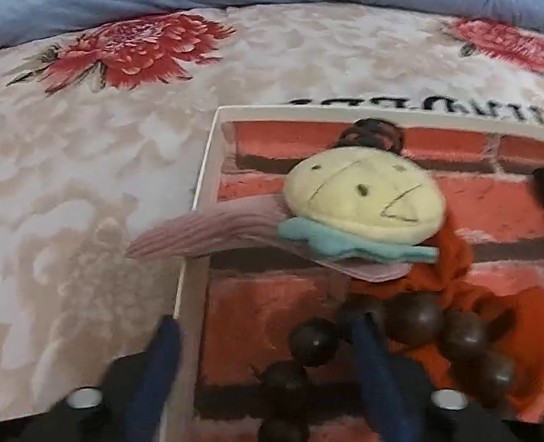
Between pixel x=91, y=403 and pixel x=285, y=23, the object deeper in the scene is pixel x=285, y=23.
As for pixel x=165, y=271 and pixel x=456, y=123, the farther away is pixel x=456, y=123.
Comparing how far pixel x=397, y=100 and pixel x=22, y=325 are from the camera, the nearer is pixel x=22, y=325.
